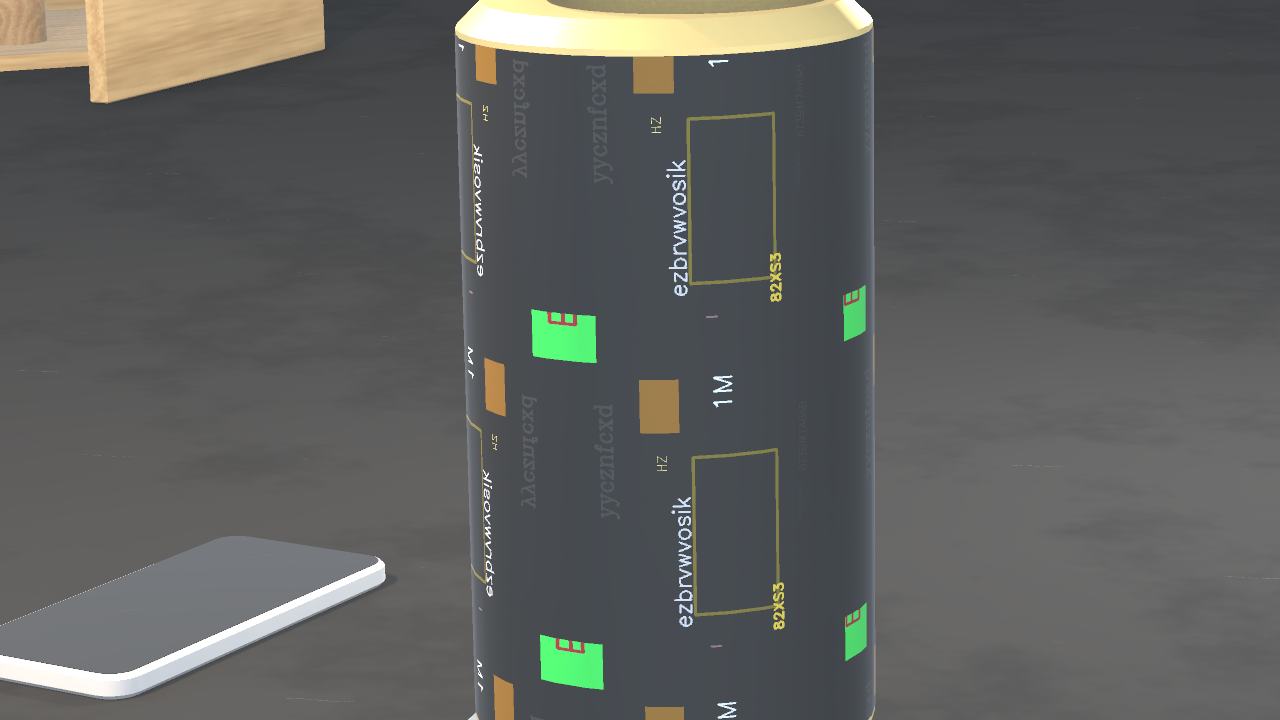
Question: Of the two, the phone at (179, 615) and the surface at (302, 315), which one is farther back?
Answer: the surface at (302, 315)

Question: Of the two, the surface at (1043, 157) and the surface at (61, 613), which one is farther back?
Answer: the surface at (1043, 157)

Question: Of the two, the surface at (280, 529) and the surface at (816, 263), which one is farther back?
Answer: the surface at (280, 529)

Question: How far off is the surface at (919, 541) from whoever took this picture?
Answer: about 1.187 m

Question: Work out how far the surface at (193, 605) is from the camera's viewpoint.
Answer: about 1.099 m

